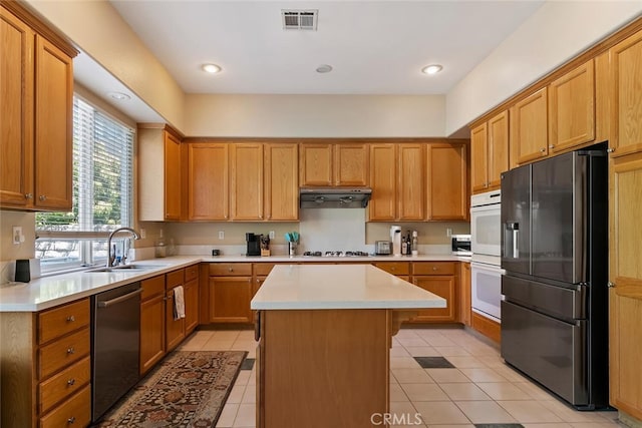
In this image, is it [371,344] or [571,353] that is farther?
[571,353]

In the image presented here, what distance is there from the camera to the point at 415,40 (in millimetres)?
3078

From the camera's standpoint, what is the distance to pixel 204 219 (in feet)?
14.3

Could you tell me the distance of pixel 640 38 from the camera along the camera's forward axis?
192 centimetres

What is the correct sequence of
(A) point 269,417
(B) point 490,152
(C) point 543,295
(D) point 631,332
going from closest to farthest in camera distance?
(A) point 269,417, (D) point 631,332, (C) point 543,295, (B) point 490,152

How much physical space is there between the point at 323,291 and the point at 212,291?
269 centimetres

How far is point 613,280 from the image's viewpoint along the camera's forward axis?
2062 millimetres

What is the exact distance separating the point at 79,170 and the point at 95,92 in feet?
2.20

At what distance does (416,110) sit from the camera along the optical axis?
14.4 feet

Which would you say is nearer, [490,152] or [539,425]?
[539,425]

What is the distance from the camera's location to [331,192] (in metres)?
4.36

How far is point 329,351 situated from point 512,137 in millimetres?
2568

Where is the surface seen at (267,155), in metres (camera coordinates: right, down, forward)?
(-0.67, -0.72, 4.39)

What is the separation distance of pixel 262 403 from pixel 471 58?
11.3 feet

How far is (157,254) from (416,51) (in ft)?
11.7

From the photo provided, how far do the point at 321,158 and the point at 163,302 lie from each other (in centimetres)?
241

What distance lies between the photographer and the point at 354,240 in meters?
4.70

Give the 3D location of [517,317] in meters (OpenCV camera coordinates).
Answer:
(1.55, 0.82, 2.79)

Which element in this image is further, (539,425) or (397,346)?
(397,346)

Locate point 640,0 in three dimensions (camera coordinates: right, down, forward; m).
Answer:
(1.70, -1.14, 1.88)

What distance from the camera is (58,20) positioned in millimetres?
2004

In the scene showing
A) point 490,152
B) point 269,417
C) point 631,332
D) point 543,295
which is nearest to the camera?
point 269,417

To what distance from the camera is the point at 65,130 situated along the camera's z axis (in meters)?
2.19
